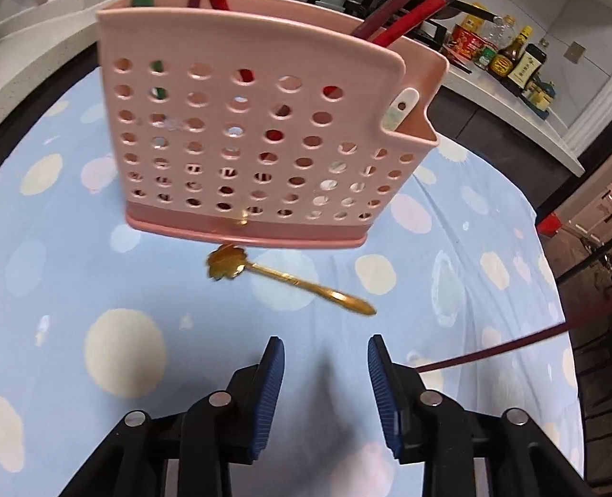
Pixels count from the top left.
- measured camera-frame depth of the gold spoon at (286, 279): 19.1 cm
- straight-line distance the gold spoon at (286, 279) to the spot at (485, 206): 28.6 cm
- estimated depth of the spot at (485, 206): 32.4 cm
